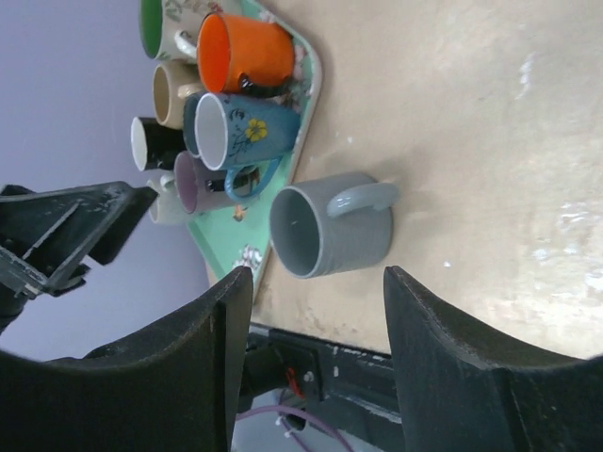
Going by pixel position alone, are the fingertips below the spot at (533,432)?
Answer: No.
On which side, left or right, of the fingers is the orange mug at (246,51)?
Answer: left
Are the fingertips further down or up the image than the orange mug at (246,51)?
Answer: Down.
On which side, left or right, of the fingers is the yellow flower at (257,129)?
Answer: left
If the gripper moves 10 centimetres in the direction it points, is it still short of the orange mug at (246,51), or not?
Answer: Yes.
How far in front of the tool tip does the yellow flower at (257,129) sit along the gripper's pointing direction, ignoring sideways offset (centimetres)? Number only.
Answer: 27.5
